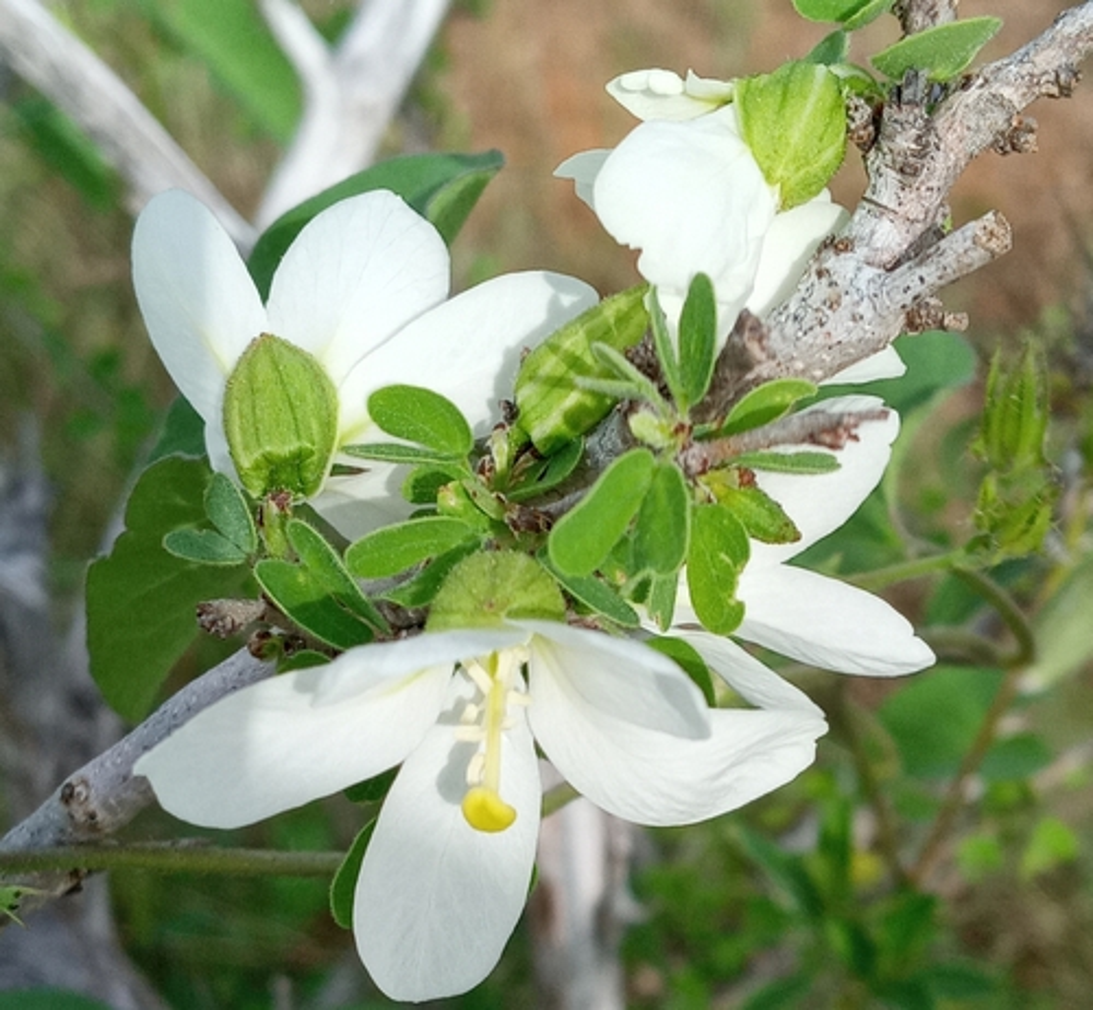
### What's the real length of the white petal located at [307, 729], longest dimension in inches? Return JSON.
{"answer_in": 1.0}

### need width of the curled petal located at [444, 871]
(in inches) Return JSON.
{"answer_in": 0.5}

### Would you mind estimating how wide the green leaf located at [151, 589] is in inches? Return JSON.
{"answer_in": 0.6}

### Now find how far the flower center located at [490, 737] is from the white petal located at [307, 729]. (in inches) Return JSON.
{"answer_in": 0.5}

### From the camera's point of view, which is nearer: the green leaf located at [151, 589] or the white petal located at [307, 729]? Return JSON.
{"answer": "white petal"}

